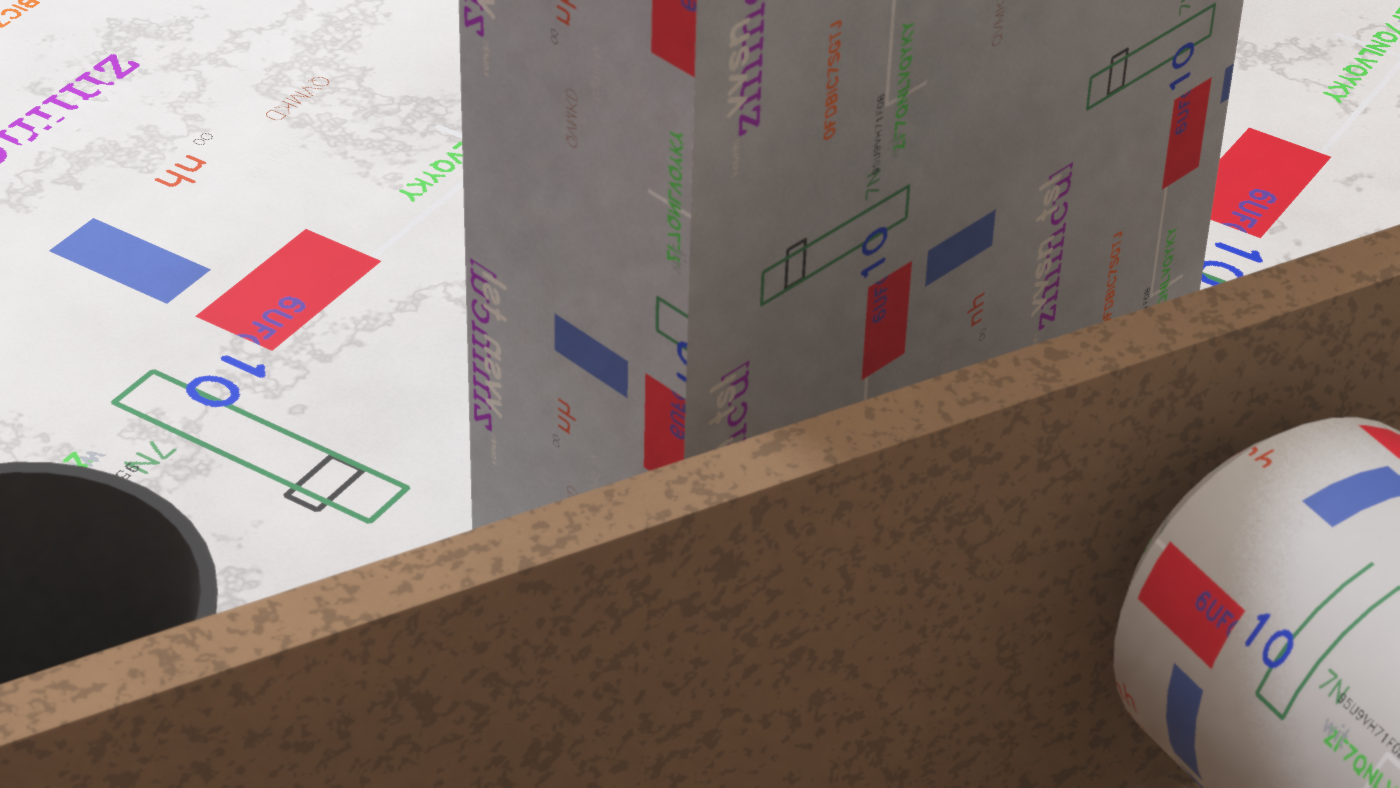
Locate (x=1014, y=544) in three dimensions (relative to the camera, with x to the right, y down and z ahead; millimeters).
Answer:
(58, 28, 614)

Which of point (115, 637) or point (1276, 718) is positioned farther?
point (115, 637)

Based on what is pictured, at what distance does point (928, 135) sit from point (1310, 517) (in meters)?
0.12

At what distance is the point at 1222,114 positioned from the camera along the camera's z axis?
0.74m

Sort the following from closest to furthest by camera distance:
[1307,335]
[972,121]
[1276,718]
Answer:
1. [1276,718]
2. [1307,335]
3. [972,121]

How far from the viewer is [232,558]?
732 mm

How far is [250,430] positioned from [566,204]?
0.16 m

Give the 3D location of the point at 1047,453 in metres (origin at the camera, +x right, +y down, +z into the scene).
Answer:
(0.063, 0.011, 0.603)

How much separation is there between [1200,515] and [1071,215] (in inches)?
5.05

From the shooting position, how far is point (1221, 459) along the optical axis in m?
0.63

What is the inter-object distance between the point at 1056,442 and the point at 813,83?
8.1 centimetres

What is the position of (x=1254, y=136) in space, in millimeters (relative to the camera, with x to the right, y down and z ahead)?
(146, -68, 869)

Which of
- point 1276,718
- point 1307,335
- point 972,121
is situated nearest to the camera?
point 1276,718

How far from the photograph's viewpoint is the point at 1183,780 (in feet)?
2.24

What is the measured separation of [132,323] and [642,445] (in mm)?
192

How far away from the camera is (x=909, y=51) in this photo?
63.4cm

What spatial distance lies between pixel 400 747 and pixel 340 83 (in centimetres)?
34.7

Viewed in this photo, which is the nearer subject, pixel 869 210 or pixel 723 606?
pixel 723 606

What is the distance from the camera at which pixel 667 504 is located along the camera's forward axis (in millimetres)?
567

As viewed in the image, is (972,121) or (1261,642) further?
(972,121)

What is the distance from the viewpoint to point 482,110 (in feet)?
2.10

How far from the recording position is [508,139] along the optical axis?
63.9cm

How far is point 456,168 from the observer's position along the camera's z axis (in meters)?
0.85
